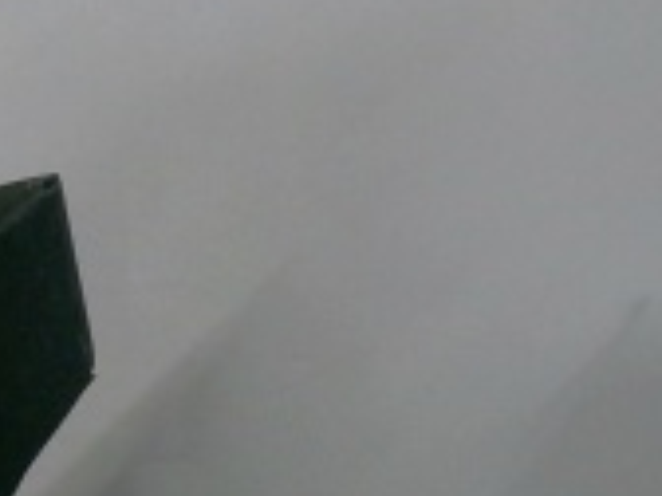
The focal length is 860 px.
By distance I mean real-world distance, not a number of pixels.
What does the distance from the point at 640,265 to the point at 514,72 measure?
0.039 meters

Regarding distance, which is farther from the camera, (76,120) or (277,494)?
(76,120)

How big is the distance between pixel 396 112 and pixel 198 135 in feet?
0.104

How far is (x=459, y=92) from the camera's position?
0.454 ft

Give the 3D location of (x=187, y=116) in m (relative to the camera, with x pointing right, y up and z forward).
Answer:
(-0.023, 0.021, 0.141)

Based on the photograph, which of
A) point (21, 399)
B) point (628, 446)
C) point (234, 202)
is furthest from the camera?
point (234, 202)

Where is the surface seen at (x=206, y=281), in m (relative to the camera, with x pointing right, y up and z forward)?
(-0.018, -0.005, 0.128)

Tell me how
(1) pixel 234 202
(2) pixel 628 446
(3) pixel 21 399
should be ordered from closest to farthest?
(3) pixel 21 399 → (2) pixel 628 446 → (1) pixel 234 202

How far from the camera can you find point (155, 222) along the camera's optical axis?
0.133 meters

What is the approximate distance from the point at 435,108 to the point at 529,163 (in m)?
0.018

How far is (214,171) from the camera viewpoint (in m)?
0.136

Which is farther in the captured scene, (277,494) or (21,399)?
(277,494)

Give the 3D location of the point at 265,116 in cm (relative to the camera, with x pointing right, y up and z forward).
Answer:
(-1.0, 2.1, 14.0)

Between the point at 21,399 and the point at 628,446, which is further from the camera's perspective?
the point at 628,446

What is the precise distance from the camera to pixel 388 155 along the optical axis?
0.134 meters

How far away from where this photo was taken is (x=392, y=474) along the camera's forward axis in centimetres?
11.3

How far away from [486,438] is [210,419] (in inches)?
1.47

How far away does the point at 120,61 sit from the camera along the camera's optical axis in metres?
0.147

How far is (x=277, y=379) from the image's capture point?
12.1 centimetres

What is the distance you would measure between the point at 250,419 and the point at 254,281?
0.020 meters

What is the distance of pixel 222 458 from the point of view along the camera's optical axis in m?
0.117

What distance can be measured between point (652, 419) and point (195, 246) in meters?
0.070

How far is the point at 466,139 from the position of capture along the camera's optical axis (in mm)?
135
